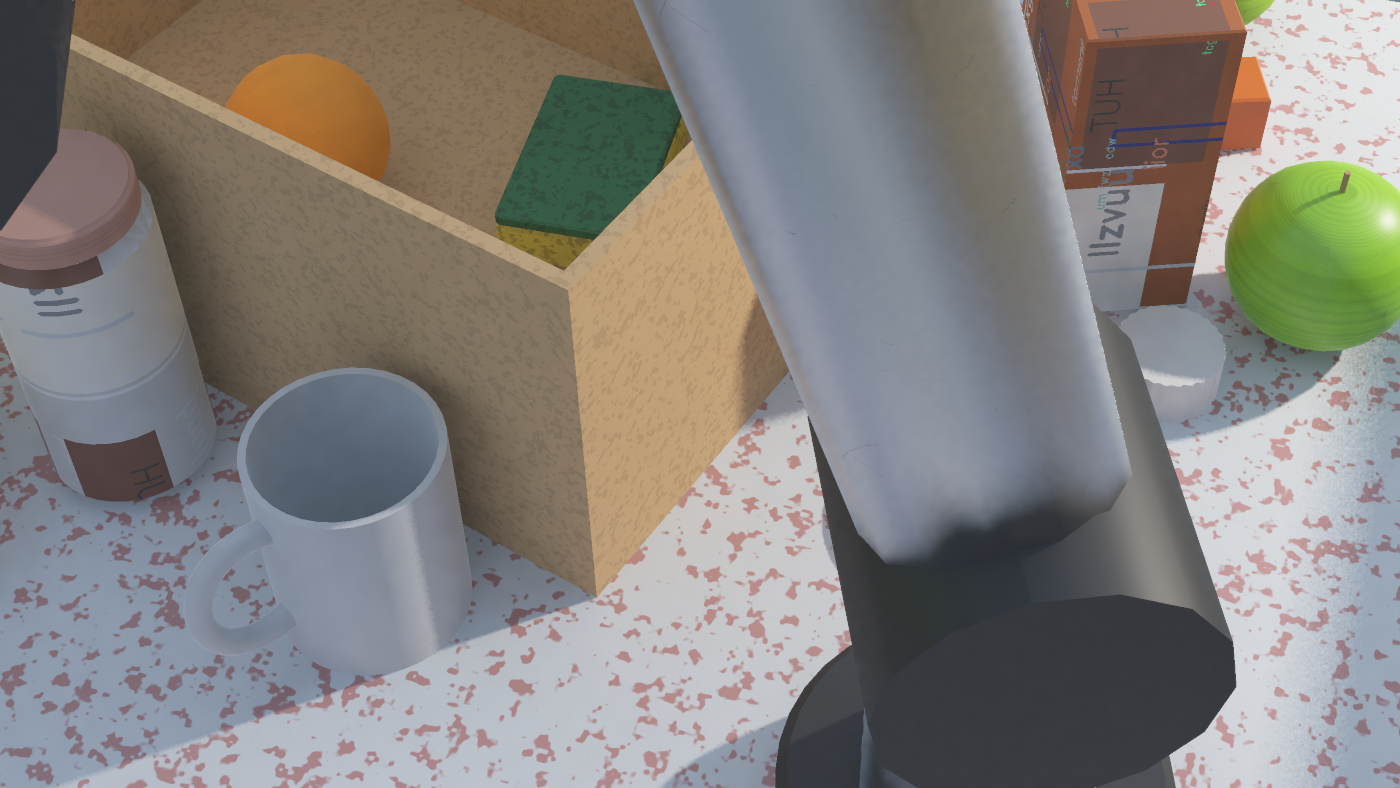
The estimated depth of the jar at (x=102, y=328) from the camera is 76.8 cm.
From where the picture was taken, the box at (x=1137, y=132) is about 82.7 cm away.
The depth of the cap at (x=1177, y=359) is 85.6 cm.
The actual distance between the cap at (x=1177, y=359) and the mug at (x=346, y=570) is close to 34.5 cm.
Relative to the camera, the mug at (x=346, y=570) sits at a depth of 74.0 cm.
Comparing how far the surface at (x=558, y=130) and the surface at (x=98, y=84) are from the camera, the farther is the surface at (x=558, y=130).
The straight-line distance between the box at (x=1137, y=132) and the surface at (x=1151, y=115) is 0.9 cm.
Depth-wise, of the surface at (x=28, y=127) and the surface at (x=1354, y=322), the nearer is the surface at (x=28, y=127).
